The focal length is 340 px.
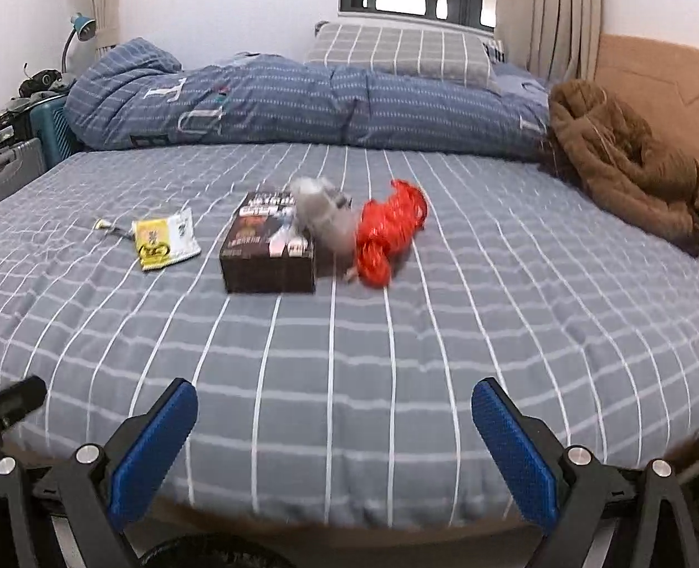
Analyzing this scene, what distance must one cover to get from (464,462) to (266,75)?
950mm

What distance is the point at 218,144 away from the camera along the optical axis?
0.875 m

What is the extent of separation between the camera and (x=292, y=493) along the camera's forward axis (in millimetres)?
193

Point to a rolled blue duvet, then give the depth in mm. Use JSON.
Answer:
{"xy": [301, 100], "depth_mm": 788}

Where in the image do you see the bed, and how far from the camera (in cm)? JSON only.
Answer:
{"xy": [330, 372], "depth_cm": 24.0}

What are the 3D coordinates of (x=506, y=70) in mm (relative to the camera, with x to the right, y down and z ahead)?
(574, -772, 966)

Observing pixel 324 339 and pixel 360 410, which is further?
pixel 324 339

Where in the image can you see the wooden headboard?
[689,110]

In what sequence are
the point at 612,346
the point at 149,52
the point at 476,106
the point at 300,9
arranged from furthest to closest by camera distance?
the point at 300,9, the point at 149,52, the point at 476,106, the point at 612,346

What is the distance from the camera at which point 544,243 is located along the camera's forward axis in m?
0.444

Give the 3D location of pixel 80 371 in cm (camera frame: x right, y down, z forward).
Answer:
(-22.6, 7.3, 21.6)

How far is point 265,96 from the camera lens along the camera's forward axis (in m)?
0.785

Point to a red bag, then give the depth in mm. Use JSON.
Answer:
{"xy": [388, 229], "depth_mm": 344}

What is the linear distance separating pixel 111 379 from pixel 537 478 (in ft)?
0.924

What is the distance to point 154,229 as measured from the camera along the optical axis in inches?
15.90

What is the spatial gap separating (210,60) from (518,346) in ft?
4.750

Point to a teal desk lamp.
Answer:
[82, 29]

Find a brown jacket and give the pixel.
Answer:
[628, 161]

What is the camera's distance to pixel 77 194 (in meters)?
0.569

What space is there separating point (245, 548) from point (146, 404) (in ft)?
0.918

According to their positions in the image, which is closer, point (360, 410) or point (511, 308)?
point (360, 410)

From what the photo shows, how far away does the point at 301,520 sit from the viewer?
0.198 m

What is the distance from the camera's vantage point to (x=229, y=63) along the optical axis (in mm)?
819
